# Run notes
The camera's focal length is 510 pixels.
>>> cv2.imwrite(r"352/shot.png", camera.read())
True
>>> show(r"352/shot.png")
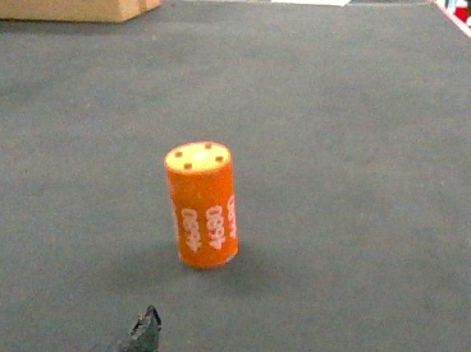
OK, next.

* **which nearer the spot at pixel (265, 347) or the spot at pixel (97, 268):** spot at pixel (265, 347)
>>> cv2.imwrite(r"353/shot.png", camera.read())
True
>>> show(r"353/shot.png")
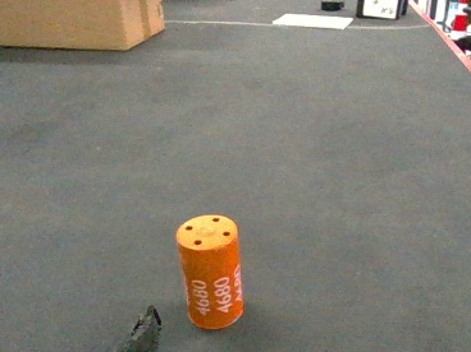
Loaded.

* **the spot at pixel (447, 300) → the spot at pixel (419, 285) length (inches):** 1.1
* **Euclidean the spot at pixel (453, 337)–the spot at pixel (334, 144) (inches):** 15.6
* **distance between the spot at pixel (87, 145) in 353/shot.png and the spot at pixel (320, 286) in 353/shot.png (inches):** 17.3
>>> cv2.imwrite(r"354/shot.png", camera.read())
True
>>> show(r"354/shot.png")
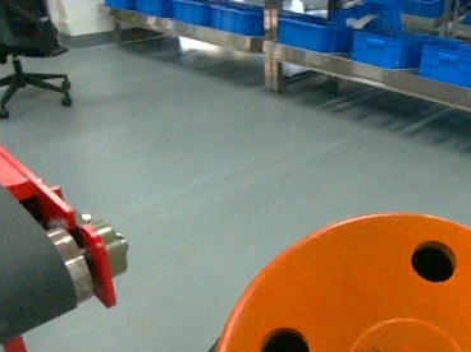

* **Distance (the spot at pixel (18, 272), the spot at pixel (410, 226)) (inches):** 20.0
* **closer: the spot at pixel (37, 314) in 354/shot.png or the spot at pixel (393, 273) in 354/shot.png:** spot at pixel (393, 273) in 354/shot.png
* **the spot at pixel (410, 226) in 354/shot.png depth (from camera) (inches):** 2.7
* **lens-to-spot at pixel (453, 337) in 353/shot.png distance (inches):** 14.9
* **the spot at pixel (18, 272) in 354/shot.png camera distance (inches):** 20.2
